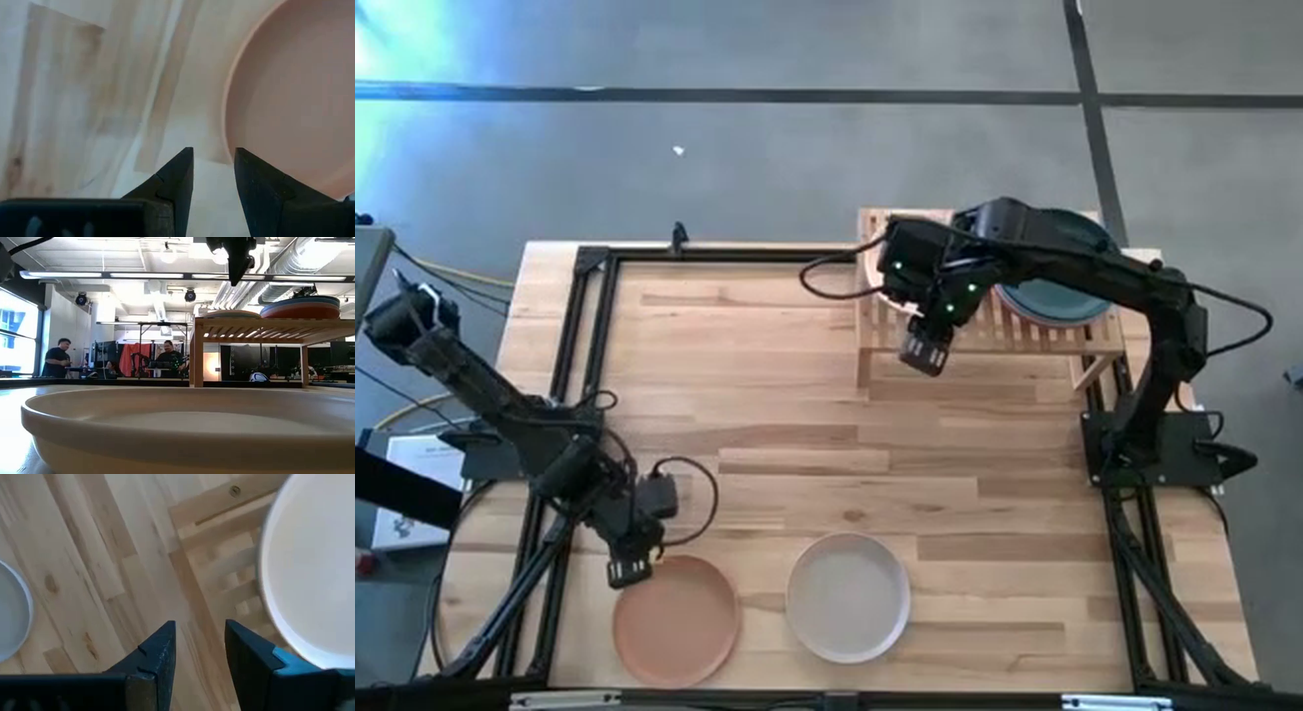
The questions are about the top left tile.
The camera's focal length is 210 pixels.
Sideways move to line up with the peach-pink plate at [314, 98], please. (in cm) right 9.7
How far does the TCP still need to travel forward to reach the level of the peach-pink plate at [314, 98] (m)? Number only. 0.093
